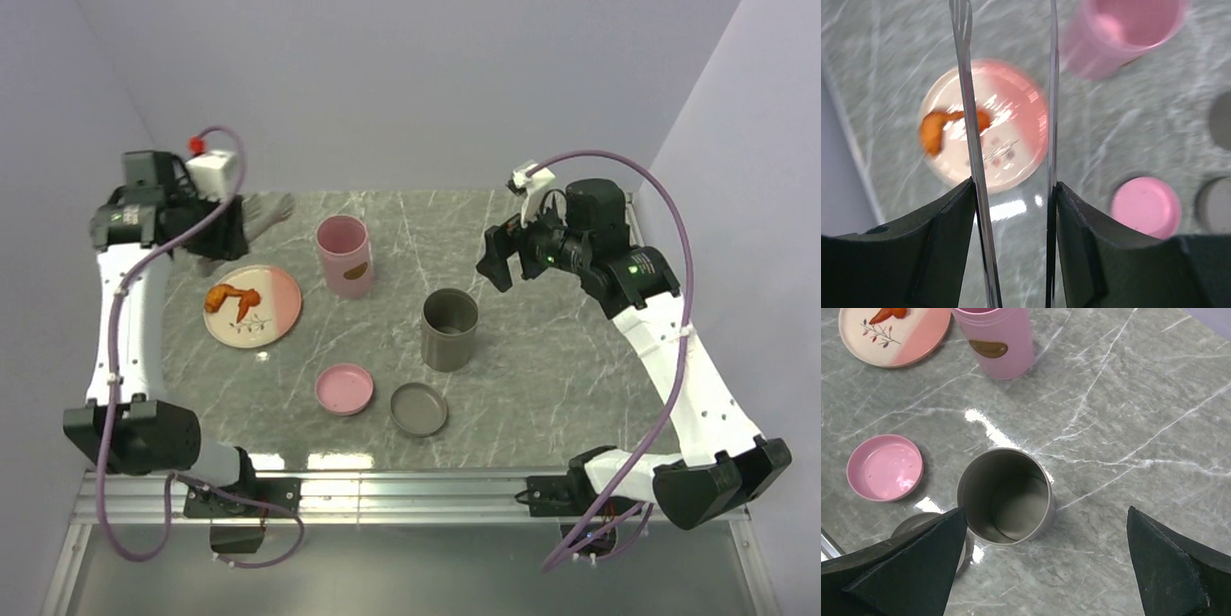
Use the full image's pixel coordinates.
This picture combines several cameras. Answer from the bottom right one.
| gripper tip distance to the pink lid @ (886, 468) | 421 millimetres |
